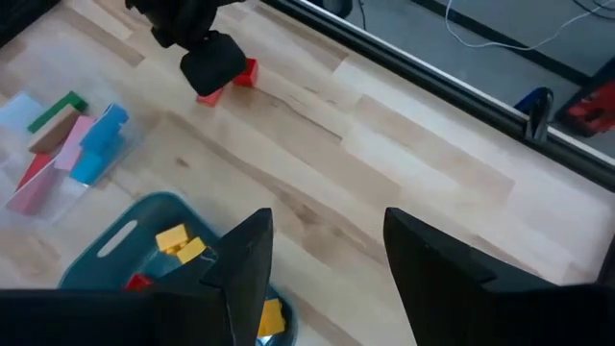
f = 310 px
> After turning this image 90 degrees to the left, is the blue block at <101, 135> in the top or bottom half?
bottom
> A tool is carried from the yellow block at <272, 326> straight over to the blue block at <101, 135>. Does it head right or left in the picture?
left
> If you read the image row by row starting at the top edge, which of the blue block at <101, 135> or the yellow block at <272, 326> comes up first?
the blue block
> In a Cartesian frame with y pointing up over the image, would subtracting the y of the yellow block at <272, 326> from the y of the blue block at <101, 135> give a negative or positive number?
positive
